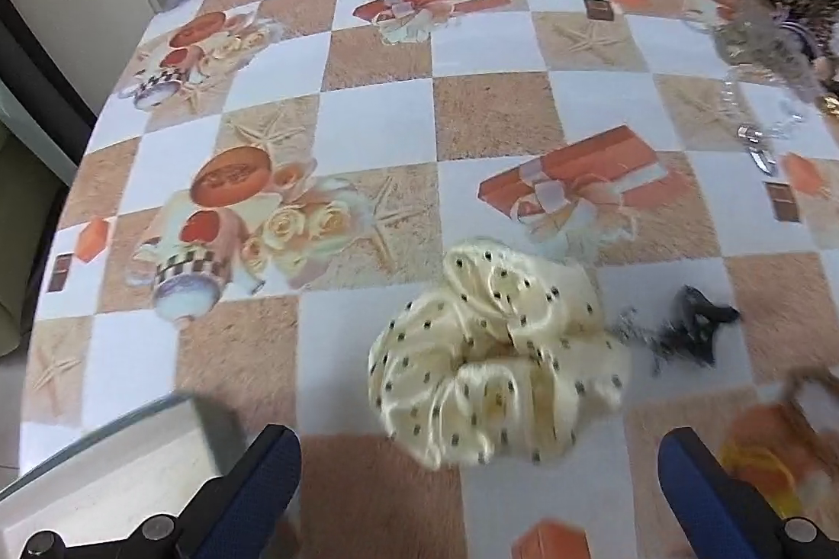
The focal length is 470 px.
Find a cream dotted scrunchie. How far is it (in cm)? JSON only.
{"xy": [486, 375], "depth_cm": 14.9}
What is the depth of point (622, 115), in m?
0.239
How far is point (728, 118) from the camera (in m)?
0.240
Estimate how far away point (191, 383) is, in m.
0.188
